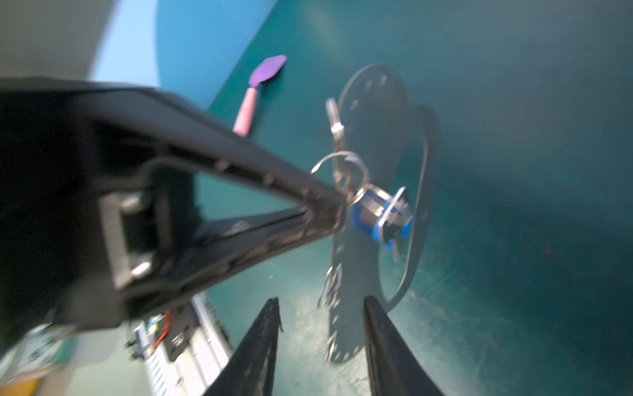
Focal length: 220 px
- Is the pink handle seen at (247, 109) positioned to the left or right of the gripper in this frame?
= left
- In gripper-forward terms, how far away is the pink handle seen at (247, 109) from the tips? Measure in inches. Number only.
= 15.4
